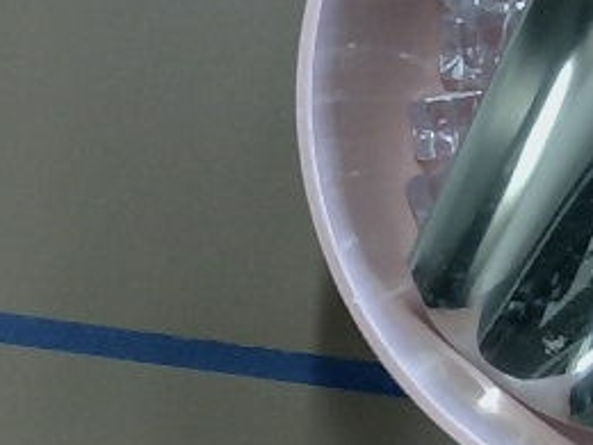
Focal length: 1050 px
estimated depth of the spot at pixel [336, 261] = 24.5 cm
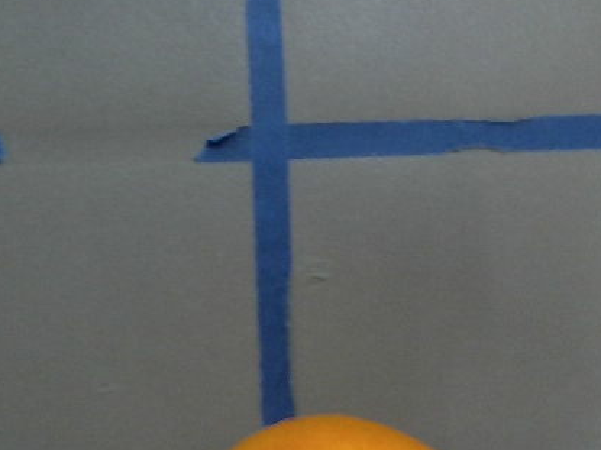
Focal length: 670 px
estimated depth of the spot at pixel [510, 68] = 19.0 cm
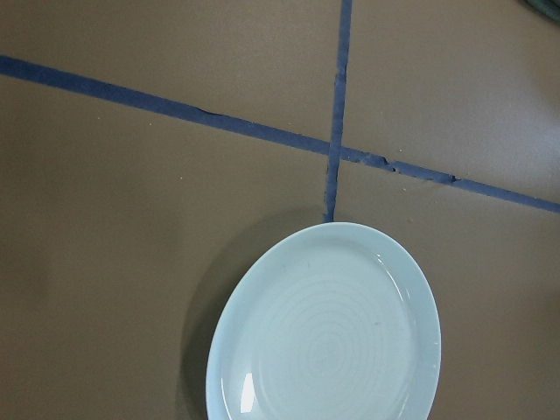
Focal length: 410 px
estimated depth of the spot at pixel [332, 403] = 28.7 cm
